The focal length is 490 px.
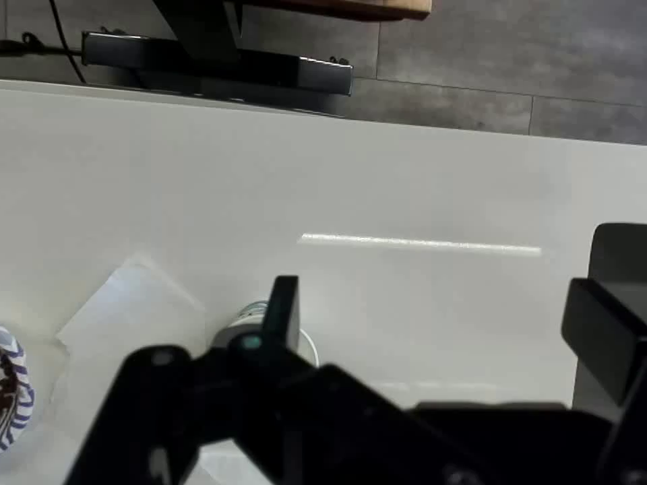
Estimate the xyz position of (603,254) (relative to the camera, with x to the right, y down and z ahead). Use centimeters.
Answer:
(30.6, 1.3, 53.1)

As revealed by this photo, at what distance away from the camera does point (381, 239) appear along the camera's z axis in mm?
501

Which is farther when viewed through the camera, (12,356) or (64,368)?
(64,368)

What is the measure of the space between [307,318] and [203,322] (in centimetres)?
10.3

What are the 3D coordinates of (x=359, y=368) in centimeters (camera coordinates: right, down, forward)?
(3.8, 13.2, 51.6)

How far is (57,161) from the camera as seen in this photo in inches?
18.09

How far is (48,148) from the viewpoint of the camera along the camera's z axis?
0.46 meters

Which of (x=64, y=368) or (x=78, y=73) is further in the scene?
(x=78, y=73)

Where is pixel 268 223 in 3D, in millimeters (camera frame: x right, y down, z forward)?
(-54, -18, 487)

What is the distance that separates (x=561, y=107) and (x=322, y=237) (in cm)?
119.2

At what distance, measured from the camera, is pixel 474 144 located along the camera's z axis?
499 mm

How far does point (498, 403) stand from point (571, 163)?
0.891 feet

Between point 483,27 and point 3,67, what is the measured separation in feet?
4.06

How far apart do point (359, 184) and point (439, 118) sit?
95.7cm

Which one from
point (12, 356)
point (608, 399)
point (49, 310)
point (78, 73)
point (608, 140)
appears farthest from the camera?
point (608, 140)

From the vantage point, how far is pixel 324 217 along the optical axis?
492 millimetres

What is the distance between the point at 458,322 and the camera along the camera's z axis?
1.713 ft

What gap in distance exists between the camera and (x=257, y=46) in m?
1.28

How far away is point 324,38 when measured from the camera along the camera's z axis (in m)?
1.29

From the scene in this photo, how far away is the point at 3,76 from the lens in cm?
124.6

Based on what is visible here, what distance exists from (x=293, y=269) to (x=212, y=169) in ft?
0.41

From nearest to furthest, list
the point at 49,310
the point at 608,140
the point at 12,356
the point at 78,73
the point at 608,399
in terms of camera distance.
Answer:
the point at 12,356, the point at 49,310, the point at 608,399, the point at 78,73, the point at 608,140
